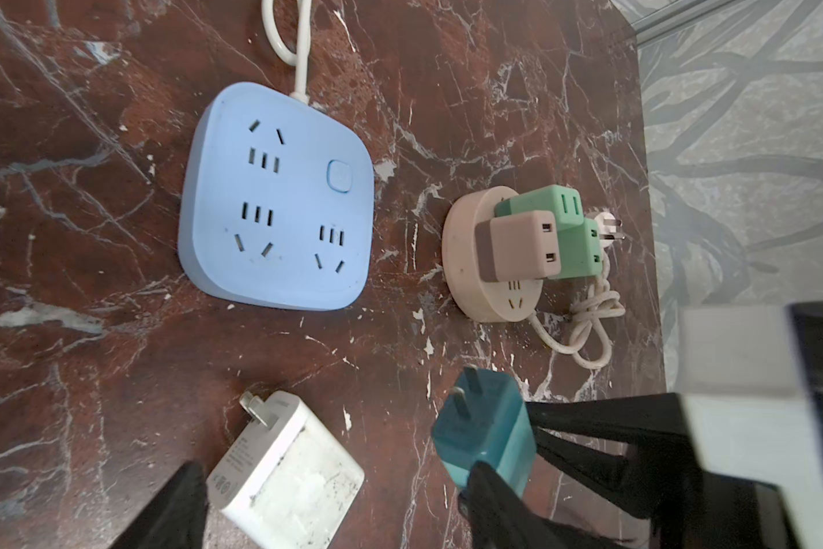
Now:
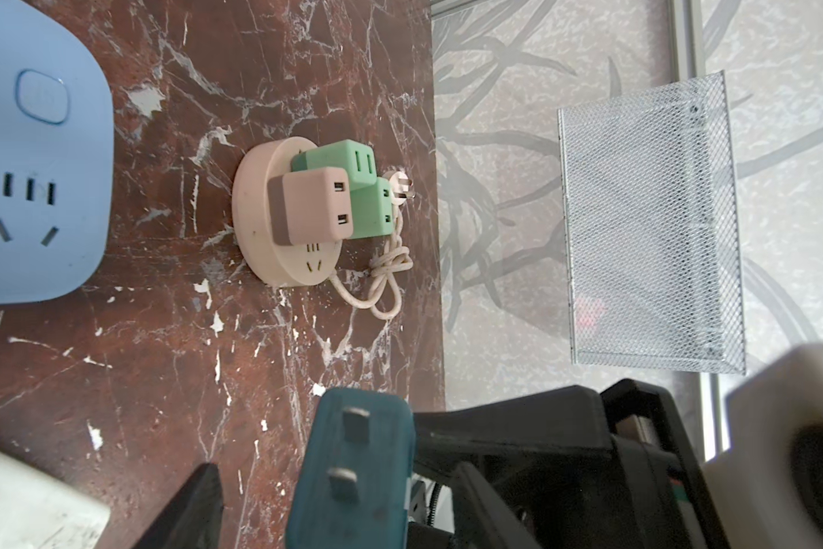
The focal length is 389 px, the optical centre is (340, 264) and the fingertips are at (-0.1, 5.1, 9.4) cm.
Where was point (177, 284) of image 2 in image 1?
[401, 310]
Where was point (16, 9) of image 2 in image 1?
[328, 123]
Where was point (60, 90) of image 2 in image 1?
[348, 170]
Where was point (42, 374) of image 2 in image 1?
[320, 364]
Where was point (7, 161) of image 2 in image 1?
[322, 218]
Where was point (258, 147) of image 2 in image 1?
[463, 198]
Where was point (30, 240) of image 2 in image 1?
[330, 268]
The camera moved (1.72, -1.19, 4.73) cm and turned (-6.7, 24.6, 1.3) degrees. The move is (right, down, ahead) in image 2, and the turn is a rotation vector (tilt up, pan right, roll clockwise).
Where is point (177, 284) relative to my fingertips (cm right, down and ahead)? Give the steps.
Match in image 1: (401, 310)
Lens distortion: small
With the camera's turn undone = (401, 310) rotated by (6.7, -24.6, -1.3) degrees = (231, 265)
Disparity in x = 231 − 177 = 54 px
Pixels from centre = 231 − 340 = -109 px
Depth = (focal length × move right − pixels from centre × move ahead) ÷ disparity = (389 × 1.72 − (-109) × 4.73) ÷ 54 = (669.08 − (-515.57)) ÷ 54 = 1184.65 ÷ 54 = 21.9 cm
Right of the camera = (x − centre x) × depth ÷ focal length = (177 − 340) × 21.9 ÷ 389 = -9.2 cm
Down from the camera = (y − centre y) × depth ÷ focal length = (284 − 264) × 21.9 ÷ 389 = 1.1 cm
Offset = (right, down, depth) − fingertips = (-9.2, 1.1, 21.9) − (-0.1, 5.1, 9.4) = (-9.1, -4.0, 12.5) cm
Between the fingers? no
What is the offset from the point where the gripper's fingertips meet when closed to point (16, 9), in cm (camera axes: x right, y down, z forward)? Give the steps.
Match in image 1: (328, 123)
Lens distortion: small
With the camera's turn undone = (328, 123) rotated by (6.7, -24.6, -1.3) degrees = (136, 50)
Disparity in x = 136 − 16 = 120 px
Pixels from centre = 136 − 340 = -204 px
Depth = (focal length × move right − pixels from centre × move ahead) ÷ disparity = (389 × 1.72 − (-204) × 4.73) ÷ 120 = (669.08 − (-964.92)) ÷ 120 = 1634 ÷ 120 = 13.6 cm
Right of the camera ≈ -11.4 cm
Down from the camera ≈ -8.4 cm
Offset = (right, down, depth) − fingertips = (-11.4, -8.4, 13.6) − (-0.1, 5.1, 9.4) = (-11.3, -13.5, 4.2) cm
Between the fingers? no
